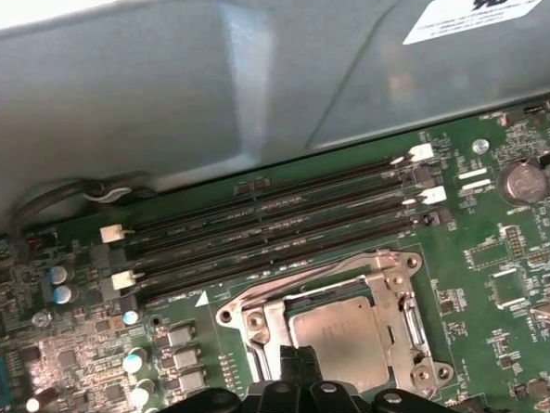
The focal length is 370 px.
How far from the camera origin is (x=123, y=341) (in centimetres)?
16.9

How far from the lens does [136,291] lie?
16.7cm

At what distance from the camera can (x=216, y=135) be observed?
5.03 inches

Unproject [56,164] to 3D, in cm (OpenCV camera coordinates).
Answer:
(-6.8, -1.3, 11.3)

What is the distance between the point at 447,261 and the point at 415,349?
4.6 centimetres

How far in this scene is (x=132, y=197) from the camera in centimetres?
17.1

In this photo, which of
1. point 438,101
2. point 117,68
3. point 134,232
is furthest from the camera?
point 134,232

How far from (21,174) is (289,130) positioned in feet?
0.28

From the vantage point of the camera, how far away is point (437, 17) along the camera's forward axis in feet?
0.24

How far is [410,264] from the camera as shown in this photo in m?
0.18

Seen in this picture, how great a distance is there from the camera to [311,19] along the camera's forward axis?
6.3cm

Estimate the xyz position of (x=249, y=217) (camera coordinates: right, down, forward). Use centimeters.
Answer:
(-1.2, 0.5, 17.5)

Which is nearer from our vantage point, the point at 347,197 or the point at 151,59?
the point at 151,59

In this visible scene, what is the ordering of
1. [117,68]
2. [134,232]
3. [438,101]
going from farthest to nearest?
[134,232], [438,101], [117,68]

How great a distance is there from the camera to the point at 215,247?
174 millimetres

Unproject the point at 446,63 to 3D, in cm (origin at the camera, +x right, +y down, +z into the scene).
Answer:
(4.9, -4.1, 10.5)

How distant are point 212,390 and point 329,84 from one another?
3.62 inches

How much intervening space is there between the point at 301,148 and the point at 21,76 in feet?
0.38

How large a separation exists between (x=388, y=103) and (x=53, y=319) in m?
0.17

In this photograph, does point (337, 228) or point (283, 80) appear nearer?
point (283, 80)

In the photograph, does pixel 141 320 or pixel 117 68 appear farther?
pixel 141 320

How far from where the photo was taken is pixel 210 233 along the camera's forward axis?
0.17 m

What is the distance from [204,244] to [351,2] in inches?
5.20
